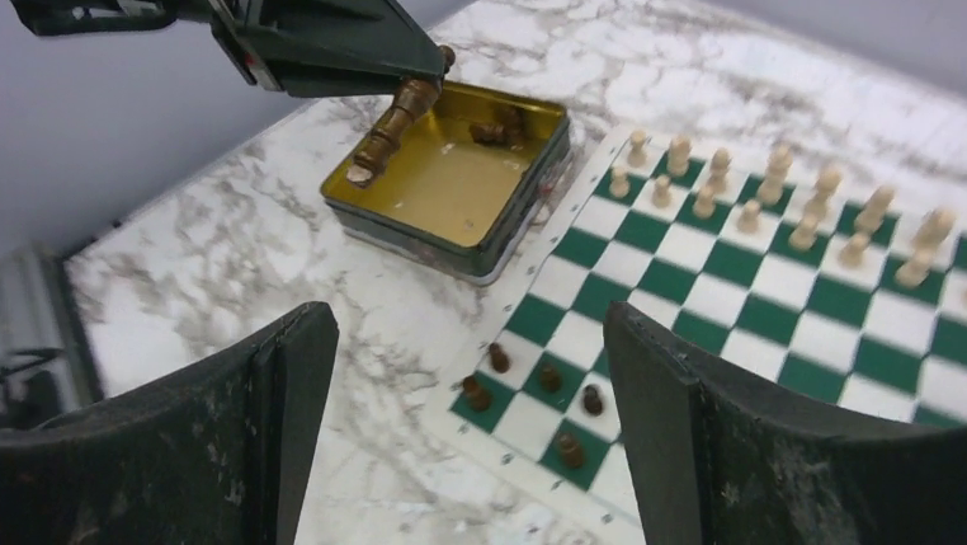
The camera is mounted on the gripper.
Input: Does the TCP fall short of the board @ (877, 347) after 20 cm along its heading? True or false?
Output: False.
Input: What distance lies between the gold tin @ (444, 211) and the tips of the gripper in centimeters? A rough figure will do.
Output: 36
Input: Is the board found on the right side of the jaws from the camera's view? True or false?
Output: True.
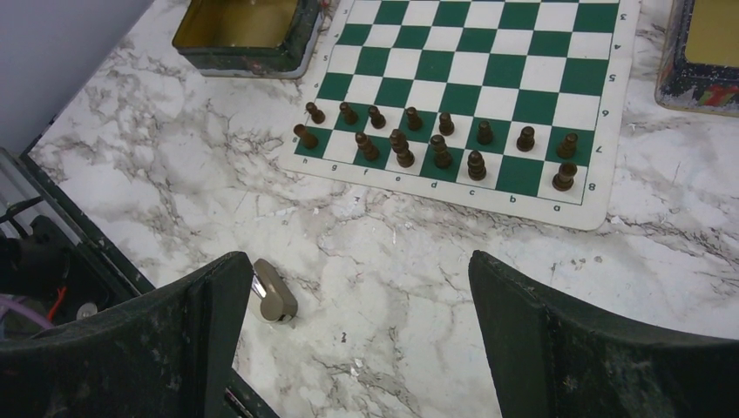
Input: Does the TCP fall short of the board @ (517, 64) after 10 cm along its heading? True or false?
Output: True.
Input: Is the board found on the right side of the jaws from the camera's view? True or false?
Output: True.
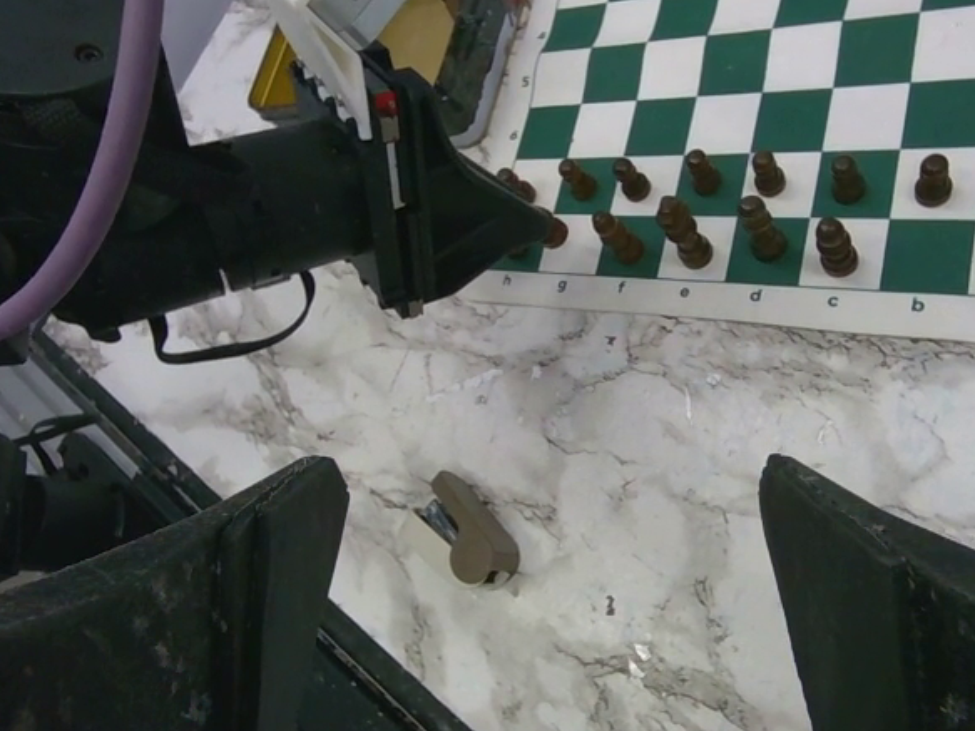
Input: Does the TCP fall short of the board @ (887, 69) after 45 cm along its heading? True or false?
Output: False.
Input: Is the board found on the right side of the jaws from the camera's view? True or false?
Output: True.
